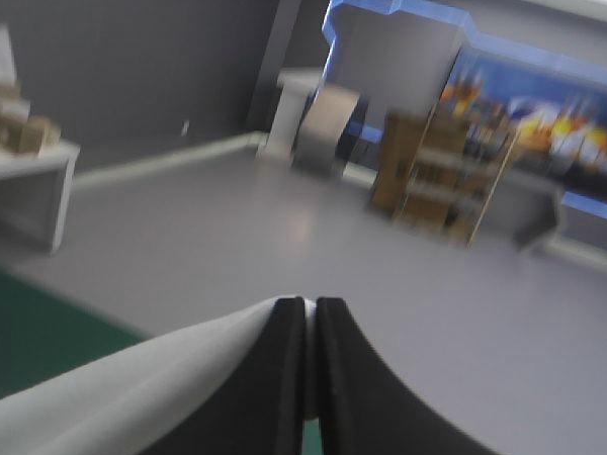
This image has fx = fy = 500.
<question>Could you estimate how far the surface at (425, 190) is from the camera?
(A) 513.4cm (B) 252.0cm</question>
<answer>(A) 513.4cm</answer>
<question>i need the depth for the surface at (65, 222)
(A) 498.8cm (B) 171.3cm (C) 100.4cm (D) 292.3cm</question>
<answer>(D) 292.3cm</answer>
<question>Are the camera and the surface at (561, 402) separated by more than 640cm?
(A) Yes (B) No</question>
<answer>(B) No</answer>
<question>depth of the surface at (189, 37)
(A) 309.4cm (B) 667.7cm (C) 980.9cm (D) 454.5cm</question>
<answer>(D) 454.5cm</answer>
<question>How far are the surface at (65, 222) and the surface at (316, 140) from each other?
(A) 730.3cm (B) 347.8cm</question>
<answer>(B) 347.8cm</answer>
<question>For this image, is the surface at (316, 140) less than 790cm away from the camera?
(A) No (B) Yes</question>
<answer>(B) Yes</answer>
